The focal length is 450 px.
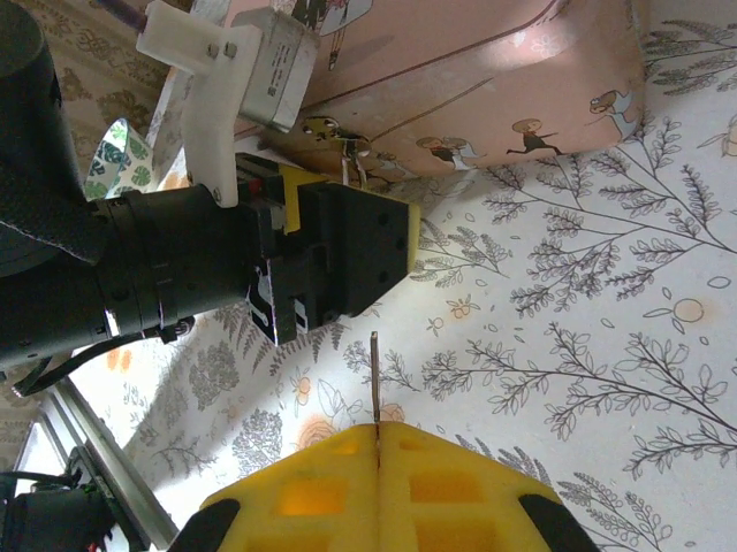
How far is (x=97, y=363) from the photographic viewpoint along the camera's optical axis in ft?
1.772

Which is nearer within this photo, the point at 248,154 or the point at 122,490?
the point at 248,154

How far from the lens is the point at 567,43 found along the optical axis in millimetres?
136

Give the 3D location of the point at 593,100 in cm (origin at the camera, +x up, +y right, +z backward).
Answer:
(6.5, 8.2, -16.5)

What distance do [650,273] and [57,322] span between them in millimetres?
222

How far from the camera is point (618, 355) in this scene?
6.90 inches

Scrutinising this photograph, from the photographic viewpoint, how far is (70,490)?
1.382ft

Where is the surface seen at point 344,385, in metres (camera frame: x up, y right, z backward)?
(-0.065, -0.016, -0.267)

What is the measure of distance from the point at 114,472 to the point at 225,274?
370 millimetres

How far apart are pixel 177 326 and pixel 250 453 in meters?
0.151

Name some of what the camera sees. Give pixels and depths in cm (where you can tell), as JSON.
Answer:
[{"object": "key", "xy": [374, 380]}, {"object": "small brass padlock", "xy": [326, 129], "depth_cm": 21.0}]

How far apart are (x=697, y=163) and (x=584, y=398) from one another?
0.102 metres

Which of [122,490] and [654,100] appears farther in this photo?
[122,490]

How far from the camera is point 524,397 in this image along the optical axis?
195mm

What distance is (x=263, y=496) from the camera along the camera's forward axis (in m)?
0.065

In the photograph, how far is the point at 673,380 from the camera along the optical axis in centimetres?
16.2

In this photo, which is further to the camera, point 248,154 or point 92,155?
point 92,155

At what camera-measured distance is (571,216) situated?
201 mm
